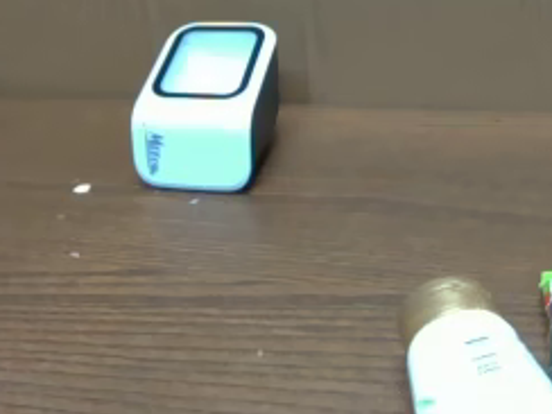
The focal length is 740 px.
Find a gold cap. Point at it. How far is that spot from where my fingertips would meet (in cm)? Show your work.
Where the fingertips would meet: at (288, 404), depth ≈ 9.5 cm
Gold cap: at (444, 295), depth ≈ 33.6 cm
Ahead = object depth − fingertip depth = 33.6 − 9.5 = 24.1 cm
Right of the fingertips ≈ 7.1 cm
Down from the fingertips ≈ 3.9 cm
Total distance = √(ahead² + right² + down²) = √(24.1² + 7.1² + 3.9²) = 25.4 cm
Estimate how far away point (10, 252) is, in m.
0.481
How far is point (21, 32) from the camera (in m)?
0.731
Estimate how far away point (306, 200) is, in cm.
51.4
